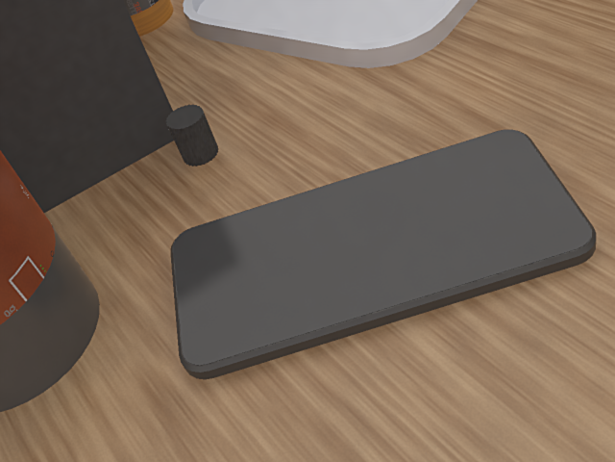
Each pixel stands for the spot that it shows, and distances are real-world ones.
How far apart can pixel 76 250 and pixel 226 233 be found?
0.257ft

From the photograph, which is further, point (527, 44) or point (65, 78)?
point (527, 44)

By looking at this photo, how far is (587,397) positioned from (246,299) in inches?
4.96

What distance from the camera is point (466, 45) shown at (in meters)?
0.38

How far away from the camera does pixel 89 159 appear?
36.0 centimetres

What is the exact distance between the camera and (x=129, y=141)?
1.200 feet

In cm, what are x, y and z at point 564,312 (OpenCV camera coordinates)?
(9.0, 2.8, 25.3)

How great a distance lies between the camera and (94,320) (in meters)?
0.30

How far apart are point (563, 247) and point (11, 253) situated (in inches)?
7.72

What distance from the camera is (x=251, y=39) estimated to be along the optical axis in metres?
0.42

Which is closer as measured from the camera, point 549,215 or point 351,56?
point 549,215

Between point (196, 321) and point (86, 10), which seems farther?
point (86, 10)

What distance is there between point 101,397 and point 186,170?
12.7 centimetres

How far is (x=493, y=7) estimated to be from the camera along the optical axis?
395mm

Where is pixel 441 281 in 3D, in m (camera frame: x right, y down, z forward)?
(0.049, 0.018, 0.264)

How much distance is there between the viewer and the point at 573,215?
0.27m

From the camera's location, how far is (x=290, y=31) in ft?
1.38
